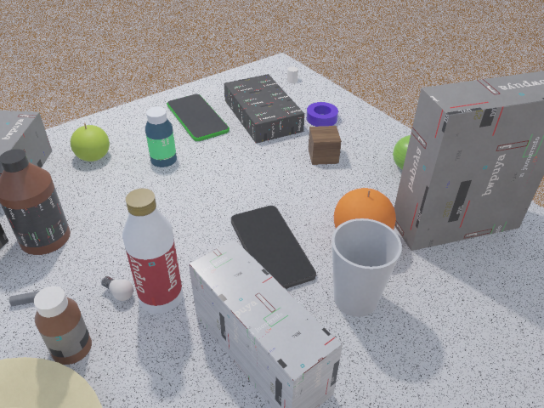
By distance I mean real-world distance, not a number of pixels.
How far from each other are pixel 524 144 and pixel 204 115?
54.2 cm

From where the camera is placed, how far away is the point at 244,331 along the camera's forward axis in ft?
1.640

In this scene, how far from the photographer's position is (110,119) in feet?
3.079

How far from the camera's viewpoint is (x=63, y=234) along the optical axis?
69.5 cm

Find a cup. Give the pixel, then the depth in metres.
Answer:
(364, 251), 0.624 metres

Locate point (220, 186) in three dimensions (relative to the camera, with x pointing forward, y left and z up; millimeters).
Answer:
(799, 80, 27)

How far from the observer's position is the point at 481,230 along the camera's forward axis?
71.4cm

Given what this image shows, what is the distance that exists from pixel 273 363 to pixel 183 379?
0.134 m

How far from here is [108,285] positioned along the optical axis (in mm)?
629

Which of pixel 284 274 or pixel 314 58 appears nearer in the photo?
pixel 284 274

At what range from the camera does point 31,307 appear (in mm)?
624

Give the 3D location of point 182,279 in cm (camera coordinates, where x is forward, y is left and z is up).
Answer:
(65.9, 11.5, -9.7)

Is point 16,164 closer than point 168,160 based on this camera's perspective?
Yes

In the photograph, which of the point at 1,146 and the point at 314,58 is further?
the point at 314,58

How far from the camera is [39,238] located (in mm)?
669

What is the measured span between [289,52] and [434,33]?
844 mm

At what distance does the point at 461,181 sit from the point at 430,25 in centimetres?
255.3

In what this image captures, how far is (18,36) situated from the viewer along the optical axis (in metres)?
2.731
